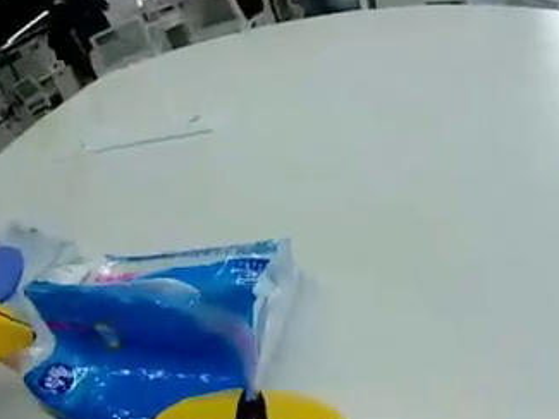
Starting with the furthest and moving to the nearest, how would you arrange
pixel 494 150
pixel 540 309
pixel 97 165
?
pixel 97 165, pixel 494 150, pixel 540 309

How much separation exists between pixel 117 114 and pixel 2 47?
18.325 ft

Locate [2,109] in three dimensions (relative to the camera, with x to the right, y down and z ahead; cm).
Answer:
(-411.8, -162.0, 417.6)

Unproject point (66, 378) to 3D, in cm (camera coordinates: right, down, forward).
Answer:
(-10.5, 8.4, 14.4)

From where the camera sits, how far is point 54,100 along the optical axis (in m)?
3.84

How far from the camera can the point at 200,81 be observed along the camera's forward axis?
1.793 feet

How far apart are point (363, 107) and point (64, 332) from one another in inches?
11.58

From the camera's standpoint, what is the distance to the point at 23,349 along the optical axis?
143 mm

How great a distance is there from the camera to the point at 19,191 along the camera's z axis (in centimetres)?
42.3

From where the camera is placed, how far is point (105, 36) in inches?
92.59

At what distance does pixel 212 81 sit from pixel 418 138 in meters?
0.37

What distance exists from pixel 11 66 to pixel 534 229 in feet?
19.86

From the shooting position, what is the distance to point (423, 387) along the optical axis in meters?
0.12

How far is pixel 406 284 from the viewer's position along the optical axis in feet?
0.53

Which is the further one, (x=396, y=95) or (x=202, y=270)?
(x=396, y=95)

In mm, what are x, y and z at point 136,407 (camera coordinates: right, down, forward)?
(-59, 83, 127)

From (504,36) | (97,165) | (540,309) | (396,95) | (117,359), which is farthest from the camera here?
(504,36)

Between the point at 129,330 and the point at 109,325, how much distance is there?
1.2 cm

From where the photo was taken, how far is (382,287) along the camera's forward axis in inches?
6.43

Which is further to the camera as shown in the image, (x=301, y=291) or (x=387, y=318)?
(x=301, y=291)

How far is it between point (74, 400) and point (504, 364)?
19.0 centimetres

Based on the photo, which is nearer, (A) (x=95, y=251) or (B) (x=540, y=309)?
(B) (x=540, y=309)

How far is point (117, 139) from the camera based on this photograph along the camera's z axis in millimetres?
437
